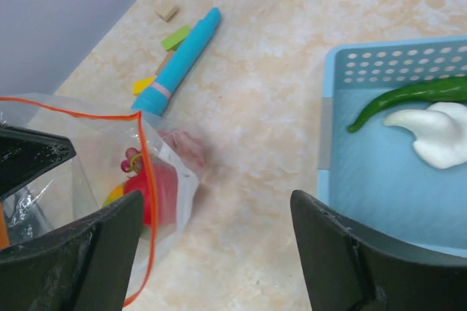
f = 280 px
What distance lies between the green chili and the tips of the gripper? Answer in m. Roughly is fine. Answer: Around 0.33 m
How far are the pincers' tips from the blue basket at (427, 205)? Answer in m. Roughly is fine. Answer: Around 0.28 m
